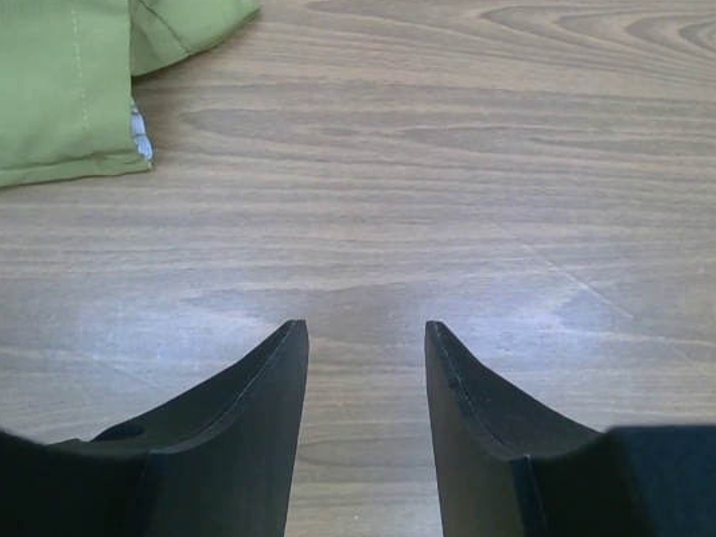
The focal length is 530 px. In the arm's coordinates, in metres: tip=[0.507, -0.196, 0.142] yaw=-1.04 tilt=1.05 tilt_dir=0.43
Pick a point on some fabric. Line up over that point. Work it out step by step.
Fabric: pixel (58, 18)
Going straight down, the gripper lands at: (334, 345)
Gap right in the image ≈ -0.118 m
Gap up in the image ≈ 0.129 m
Image right, in the arm's axes = (cos(yaw), sin(yaw)) = (cos(-1.04), sin(-1.04)) = (0.506, -0.862)
Image up, in the arm's axes = (-sin(yaw), cos(yaw)) = (0.862, 0.506)
Move = gap right × image right + gap up × image up = -0.118 × (0.506, -0.862) + 0.129 × (0.862, 0.506) = (0.051, 0.167) m
Goal = tip + move = (0.507, -0.196) + (0.051, 0.167) = (0.558, -0.029) m
Length of the move = √(0.051² + 0.167²) = 0.175 m
Lined up before moving (within 0.02 m)? 0.175 ≥ 0.02, so no
